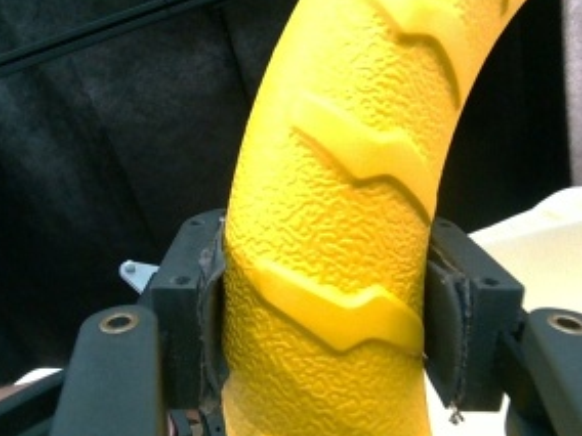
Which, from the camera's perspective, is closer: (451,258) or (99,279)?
(451,258)

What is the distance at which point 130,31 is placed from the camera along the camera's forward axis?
3.219 ft

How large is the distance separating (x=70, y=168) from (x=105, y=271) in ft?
0.96

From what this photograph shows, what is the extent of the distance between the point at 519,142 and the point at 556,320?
1429 mm

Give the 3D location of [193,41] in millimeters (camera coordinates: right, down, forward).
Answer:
(-229, -414, 1041)

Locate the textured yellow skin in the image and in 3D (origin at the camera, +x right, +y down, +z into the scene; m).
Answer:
(337, 283), at (0.008, 0.011, 0.075)

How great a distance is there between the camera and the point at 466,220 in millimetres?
1423

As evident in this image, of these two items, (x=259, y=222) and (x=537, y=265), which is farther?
(x=537, y=265)

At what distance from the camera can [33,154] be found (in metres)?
1.05

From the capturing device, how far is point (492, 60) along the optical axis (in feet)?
3.98

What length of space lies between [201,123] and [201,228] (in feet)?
3.46

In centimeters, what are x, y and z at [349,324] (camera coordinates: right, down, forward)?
(1.0, 1.8, 7.5)

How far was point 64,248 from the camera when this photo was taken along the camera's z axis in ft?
3.79

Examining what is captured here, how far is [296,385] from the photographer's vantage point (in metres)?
0.08

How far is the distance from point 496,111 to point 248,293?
1.37 meters

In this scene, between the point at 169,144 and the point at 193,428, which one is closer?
the point at 193,428

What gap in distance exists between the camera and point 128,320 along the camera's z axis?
7.3 centimetres

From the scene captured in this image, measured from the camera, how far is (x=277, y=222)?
76 millimetres
